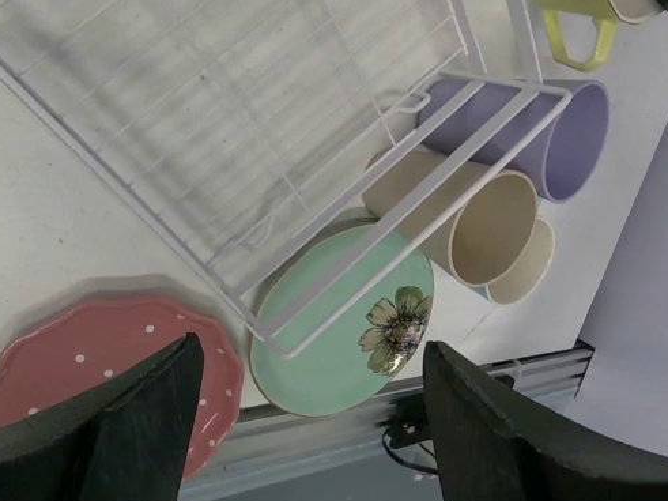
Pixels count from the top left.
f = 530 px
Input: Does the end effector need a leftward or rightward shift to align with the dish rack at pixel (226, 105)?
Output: left
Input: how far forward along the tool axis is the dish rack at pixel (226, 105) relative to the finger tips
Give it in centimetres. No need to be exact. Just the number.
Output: 25
